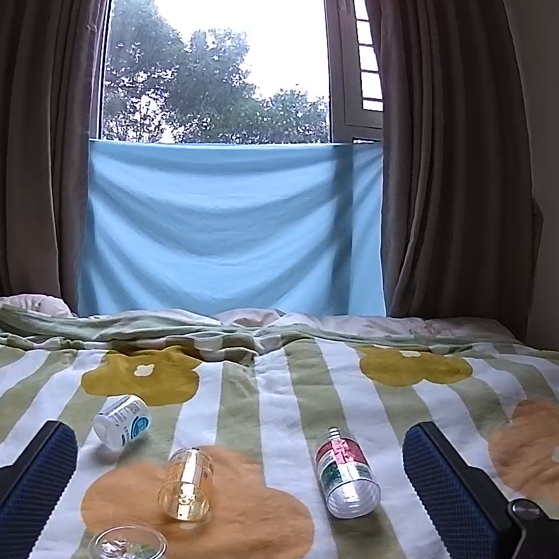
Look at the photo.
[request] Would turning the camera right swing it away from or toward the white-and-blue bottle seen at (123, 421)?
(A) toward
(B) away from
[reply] B
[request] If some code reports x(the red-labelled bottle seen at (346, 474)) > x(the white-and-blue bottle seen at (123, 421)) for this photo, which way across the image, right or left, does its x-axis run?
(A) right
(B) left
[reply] A
